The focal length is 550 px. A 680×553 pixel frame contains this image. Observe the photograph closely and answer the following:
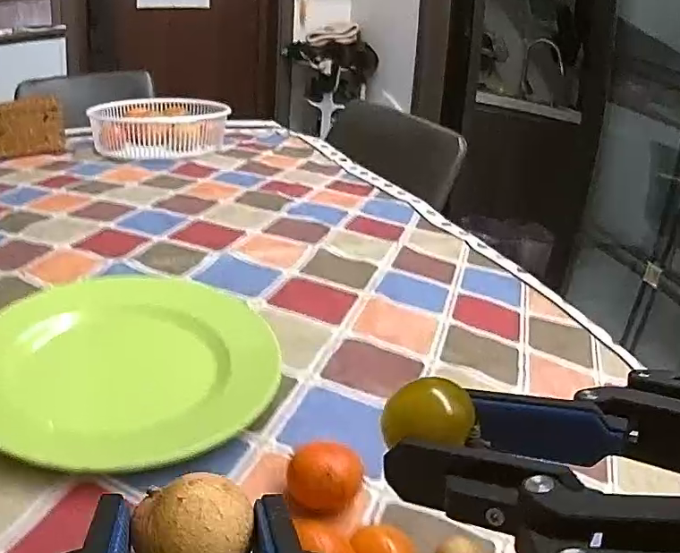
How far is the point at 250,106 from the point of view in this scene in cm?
256.0

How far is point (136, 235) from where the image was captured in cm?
56.7

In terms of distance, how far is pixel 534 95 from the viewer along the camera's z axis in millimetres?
2901

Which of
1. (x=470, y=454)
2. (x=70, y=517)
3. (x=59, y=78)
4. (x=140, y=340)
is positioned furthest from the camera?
(x=59, y=78)

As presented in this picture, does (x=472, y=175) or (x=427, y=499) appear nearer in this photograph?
(x=427, y=499)

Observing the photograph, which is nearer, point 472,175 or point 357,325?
point 357,325

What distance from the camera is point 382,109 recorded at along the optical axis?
971 mm

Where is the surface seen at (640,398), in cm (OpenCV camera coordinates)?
(9.5, 3.2, 14.9)

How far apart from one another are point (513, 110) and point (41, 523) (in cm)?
240.3

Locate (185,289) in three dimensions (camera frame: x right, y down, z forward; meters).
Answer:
(-0.123, 0.010, 0.428)

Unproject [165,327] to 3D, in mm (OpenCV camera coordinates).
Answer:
(-131, 37, 398)

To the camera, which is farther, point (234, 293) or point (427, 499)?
point (234, 293)

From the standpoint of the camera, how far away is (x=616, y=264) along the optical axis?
1444mm

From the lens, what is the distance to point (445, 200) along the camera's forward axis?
79.9cm

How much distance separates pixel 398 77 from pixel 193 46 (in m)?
0.933

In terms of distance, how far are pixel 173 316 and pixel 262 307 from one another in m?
0.082

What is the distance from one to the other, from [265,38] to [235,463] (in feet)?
8.141

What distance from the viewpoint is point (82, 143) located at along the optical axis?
98.0 cm

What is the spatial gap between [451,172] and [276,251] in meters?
0.350

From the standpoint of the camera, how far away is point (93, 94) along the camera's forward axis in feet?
4.038

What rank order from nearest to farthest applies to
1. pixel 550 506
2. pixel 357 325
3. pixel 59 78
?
pixel 550 506
pixel 357 325
pixel 59 78

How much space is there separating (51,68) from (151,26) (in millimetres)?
653

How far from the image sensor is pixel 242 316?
1.325ft
